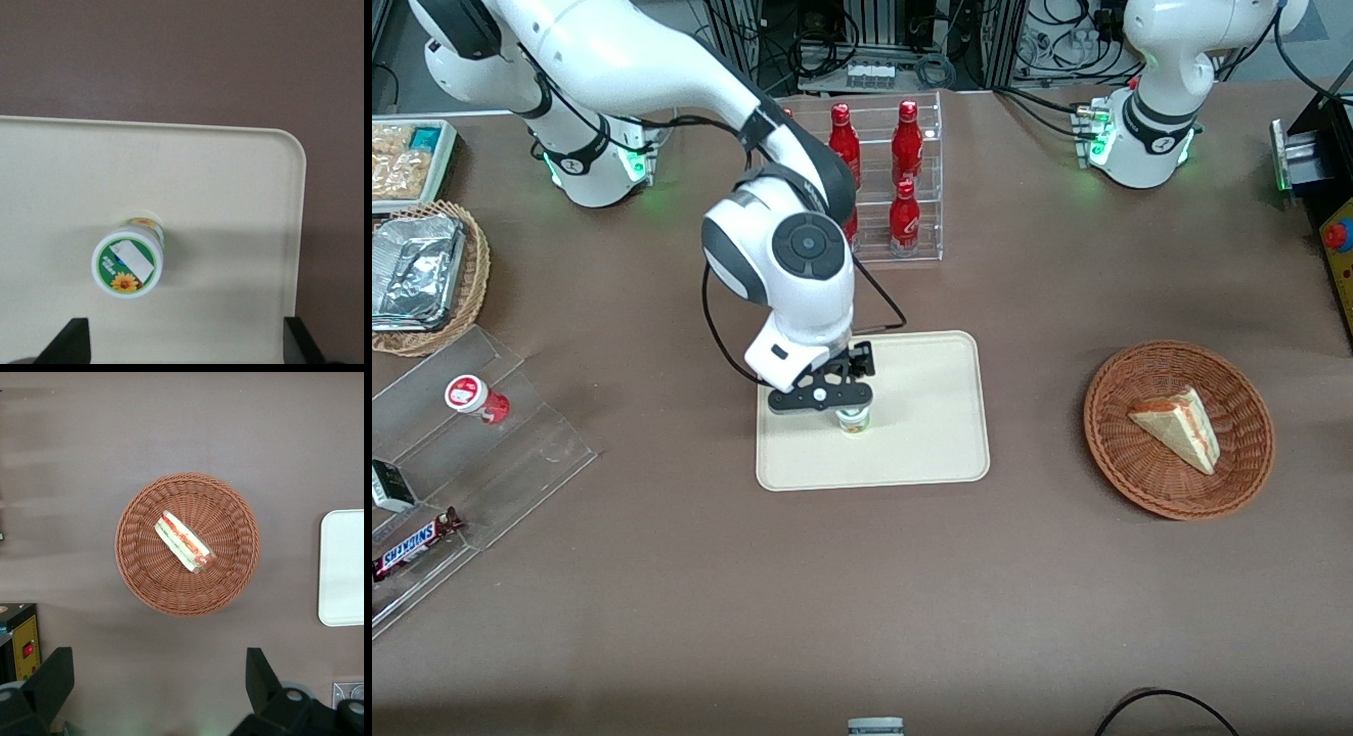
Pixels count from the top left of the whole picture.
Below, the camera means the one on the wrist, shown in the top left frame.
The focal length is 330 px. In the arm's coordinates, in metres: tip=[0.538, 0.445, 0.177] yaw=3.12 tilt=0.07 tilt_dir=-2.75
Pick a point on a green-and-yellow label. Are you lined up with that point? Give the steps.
Green-and-yellow label: at (130, 265)
Going straight down, the gripper lands at: (188, 240)
Offset right in the image ≈ -0.044 m
Offset up in the image ≈ 0.000 m
Image right, in the arm's axes = (cos(yaw), sin(yaw)) = (cos(3.12), sin(3.12)) = (-1.000, 0.022)
Image up, in the arm's axes = (-sin(yaw), cos(yaw)) = (-0.022, -1.000)
Move = offset right × image right + offset up × image up = -0.044 × (-1.000, 0.022) + 0.000 × (-0.022, -1.000) = (0.044, -0.001) m
Goal = tip + move = (0.538, 0.445) + (0.044, -0.001) = (0.582, 0.444) m
Length of the move = √(0.044² + (-0.001)²) = 0.044 m
Lined up (within 0.02 m)? 0.044 ≥ 0.02, so no
